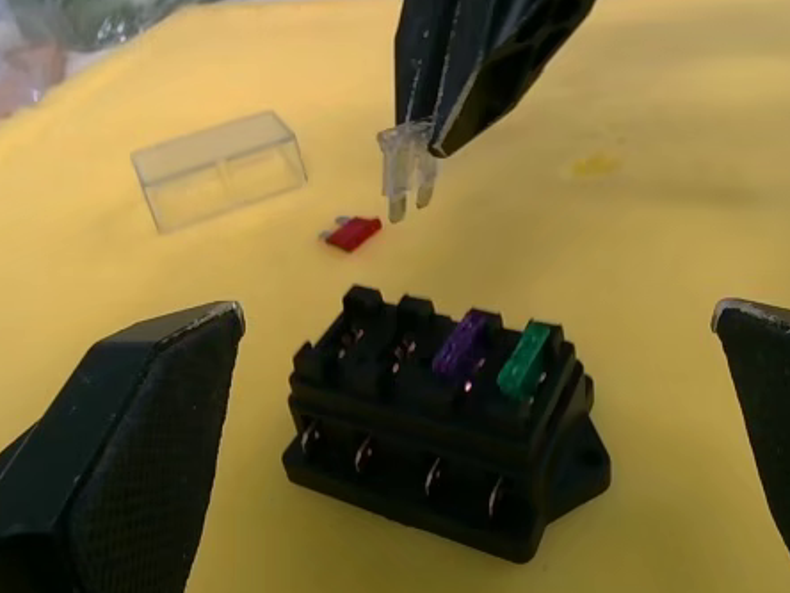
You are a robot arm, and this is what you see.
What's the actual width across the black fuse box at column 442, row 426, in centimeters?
~5.0 cm

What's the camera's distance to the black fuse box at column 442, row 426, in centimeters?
~14.8 cm

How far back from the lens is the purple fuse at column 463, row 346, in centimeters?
~15.5 cm

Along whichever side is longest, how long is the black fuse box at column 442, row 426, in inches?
~3.0 in

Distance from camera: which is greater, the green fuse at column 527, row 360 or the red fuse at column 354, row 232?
The red fuse

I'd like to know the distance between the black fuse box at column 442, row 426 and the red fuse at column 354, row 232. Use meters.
~0.126 m

